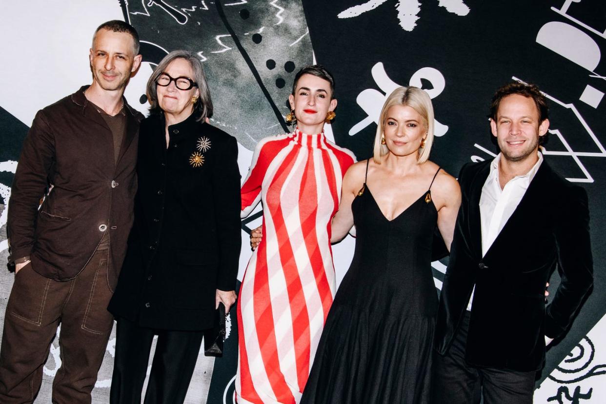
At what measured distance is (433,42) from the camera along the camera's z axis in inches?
130

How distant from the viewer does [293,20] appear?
11.1 ft

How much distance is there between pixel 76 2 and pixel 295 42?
1.45 metres

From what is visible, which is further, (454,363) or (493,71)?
(493,71)

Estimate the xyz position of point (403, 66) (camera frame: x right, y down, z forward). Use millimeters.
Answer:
(637, -863, 3330)

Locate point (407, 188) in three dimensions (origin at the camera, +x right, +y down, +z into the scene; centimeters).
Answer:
(54, -7, 270)

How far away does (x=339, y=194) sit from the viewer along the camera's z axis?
9.62 ft

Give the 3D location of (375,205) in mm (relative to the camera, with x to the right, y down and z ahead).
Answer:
(370, 19, 2678)

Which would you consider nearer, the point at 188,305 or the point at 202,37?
the point at 188,305

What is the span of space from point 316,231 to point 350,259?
62 cm

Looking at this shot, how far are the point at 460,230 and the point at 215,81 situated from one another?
1.83m

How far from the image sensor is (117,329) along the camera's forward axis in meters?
2.64

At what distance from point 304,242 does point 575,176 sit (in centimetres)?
173

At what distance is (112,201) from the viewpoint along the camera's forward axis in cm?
267

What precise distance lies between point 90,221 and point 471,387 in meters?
2.06

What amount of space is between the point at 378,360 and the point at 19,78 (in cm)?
284

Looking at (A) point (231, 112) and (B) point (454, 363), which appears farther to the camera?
(A) point (231, 112)

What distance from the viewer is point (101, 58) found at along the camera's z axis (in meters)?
2.76

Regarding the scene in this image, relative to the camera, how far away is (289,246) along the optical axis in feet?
9.23

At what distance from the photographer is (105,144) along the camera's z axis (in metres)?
2.67

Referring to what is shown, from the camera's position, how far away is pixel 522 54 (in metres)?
3.24
